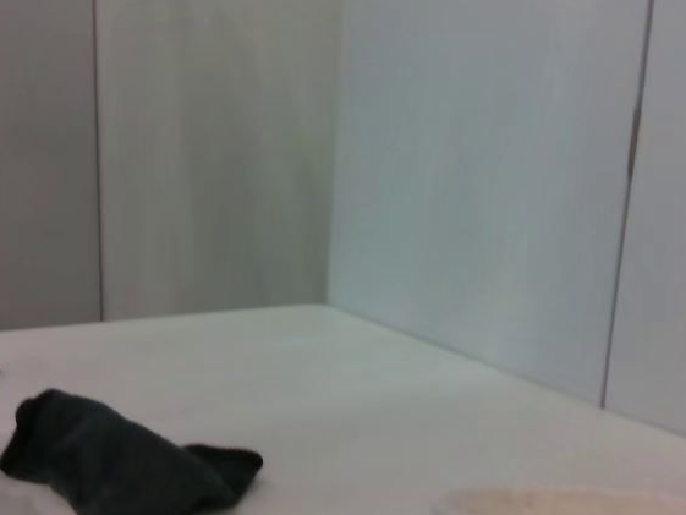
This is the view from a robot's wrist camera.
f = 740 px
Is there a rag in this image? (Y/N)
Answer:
Y
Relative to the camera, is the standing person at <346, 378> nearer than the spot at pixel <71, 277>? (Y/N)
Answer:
There isn't a standing person in this view.
